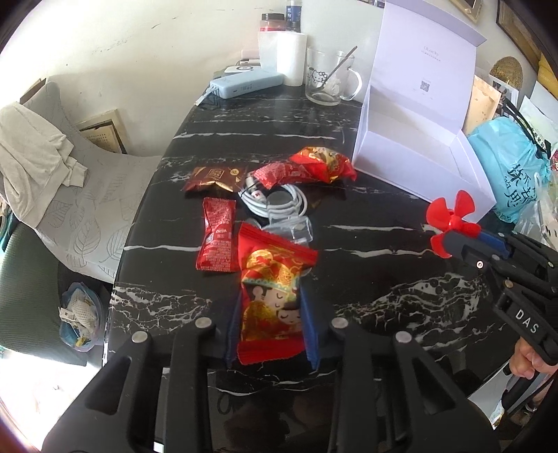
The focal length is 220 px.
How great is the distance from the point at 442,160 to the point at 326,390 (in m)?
0.405

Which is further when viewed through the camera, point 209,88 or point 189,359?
point 209,88

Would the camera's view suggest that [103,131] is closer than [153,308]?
No

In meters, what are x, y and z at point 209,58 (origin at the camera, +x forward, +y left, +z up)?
(0.482, 0.189, 0.498)

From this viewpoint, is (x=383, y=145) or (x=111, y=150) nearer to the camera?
(x=383, y=145)

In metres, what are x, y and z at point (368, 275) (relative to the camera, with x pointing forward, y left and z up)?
(0.179, -0.088, -0.047)

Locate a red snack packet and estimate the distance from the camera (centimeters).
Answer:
(270, 299), 10.6 centimeters

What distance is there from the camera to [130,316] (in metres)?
0.147

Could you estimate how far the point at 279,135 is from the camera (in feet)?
0.949

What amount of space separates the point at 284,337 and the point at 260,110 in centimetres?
34.4

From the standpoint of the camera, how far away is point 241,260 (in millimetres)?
123

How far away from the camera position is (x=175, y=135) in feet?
0.967

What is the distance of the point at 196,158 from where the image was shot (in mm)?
259

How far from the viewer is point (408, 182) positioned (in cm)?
23.1

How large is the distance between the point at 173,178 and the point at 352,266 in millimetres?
220

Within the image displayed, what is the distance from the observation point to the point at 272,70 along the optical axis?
1.305 ft

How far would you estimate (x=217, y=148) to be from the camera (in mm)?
269

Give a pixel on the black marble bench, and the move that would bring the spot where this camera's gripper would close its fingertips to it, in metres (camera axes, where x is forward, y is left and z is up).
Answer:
[384, 274], offset (0.050, -0.106, -0.013)

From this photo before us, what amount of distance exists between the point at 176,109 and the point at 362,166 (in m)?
0.666
